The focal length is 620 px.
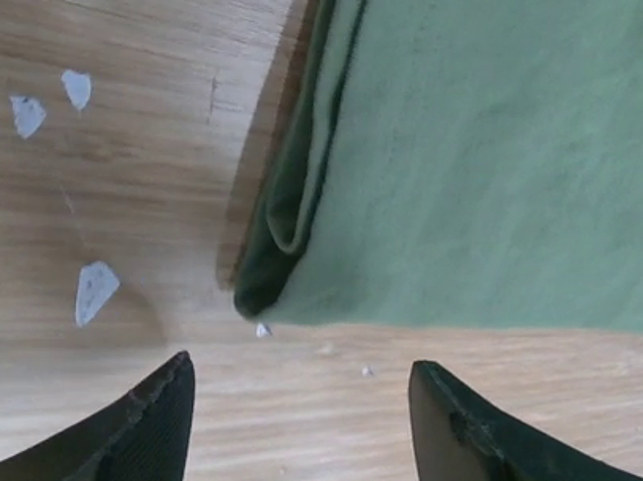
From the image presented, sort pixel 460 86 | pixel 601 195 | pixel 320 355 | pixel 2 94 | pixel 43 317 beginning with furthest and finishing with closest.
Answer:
1. pixel 601 195
2. pixel 320 355
3. pixel 460 86
4. pixel 43 317
5. pixel 2 94

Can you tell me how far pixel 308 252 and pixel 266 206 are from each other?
0.018m

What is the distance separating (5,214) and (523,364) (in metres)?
0.188

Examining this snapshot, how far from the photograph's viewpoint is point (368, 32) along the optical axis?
14.2 cm

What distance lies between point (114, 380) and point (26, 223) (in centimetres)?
4.7

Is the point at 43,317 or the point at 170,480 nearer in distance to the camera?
the point at 170,480

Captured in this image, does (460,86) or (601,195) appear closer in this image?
(460,86)

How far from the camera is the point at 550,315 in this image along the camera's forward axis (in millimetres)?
226

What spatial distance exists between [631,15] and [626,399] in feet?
0.635

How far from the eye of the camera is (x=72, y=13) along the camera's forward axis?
113mm

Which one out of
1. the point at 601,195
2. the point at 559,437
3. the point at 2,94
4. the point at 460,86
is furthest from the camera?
the point at 559,437

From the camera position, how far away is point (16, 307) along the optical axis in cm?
13.1

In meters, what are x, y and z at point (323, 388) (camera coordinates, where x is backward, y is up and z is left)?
(-0.189, -0.046, -0.001)

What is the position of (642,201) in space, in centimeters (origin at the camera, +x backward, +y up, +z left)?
(-22.1, 1.4, -11.4)

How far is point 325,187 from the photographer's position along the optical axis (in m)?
0.153

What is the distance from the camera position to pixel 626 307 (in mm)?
249

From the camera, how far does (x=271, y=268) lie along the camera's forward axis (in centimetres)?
15.5

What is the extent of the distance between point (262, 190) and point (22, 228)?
2.05 inches

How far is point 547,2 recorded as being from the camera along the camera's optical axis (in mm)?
162

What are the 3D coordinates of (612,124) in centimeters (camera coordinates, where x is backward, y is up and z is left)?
(-19.5, 3.6, -9.0)

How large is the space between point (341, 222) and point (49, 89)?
0.075 m

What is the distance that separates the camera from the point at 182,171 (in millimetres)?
136

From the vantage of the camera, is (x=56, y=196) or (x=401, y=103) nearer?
(x=56, y=196)
